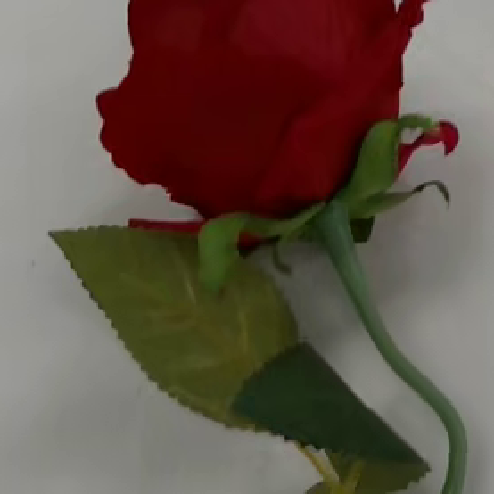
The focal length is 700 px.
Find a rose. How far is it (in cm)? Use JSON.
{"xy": [273, 77], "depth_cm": 14.3}
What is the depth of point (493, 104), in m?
0.23
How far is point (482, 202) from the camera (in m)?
0.21
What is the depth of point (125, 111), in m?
0.15
